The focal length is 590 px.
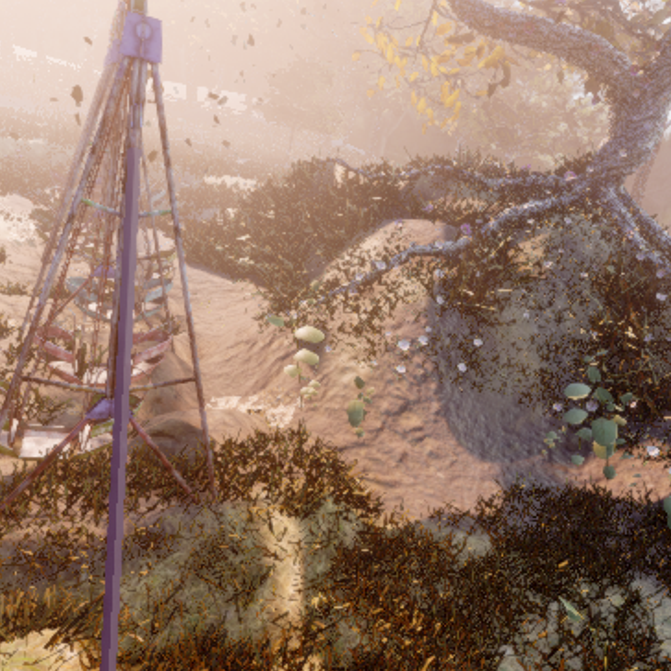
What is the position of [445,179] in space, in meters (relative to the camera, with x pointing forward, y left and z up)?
(20.66, -4.00, 5.62)

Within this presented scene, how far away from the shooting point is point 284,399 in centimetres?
1321

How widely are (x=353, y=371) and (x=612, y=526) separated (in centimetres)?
615

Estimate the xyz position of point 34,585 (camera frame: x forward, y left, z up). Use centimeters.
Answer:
(749, 355, -295)

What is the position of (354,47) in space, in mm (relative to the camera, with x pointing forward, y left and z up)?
(55571, -2060, 27819)

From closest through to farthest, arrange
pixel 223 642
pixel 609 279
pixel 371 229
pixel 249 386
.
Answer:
pixel 223 642
pixel 249 386
pixel 609 279
pixel 371 229

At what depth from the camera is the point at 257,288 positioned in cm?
1786

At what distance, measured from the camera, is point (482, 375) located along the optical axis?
13638mm

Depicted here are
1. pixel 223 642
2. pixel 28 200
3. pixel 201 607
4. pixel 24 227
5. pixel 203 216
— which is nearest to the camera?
pixel 223 642

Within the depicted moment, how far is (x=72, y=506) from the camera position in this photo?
8.33 m

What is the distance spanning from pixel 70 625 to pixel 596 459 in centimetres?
1030

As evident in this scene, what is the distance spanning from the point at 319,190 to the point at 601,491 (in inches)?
531

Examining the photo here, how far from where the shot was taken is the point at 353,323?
15.0m

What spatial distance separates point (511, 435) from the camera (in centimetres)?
1298

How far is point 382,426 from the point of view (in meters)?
12.5

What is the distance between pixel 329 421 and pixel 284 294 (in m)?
5.84

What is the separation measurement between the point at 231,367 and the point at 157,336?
2574 millimetres

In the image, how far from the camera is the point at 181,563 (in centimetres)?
816

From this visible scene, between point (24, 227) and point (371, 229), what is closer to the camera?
point (371, 229)

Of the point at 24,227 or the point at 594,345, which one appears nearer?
the point at 594,345

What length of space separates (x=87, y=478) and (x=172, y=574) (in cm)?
214

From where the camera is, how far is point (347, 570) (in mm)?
8711

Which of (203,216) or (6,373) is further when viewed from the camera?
(203,216)
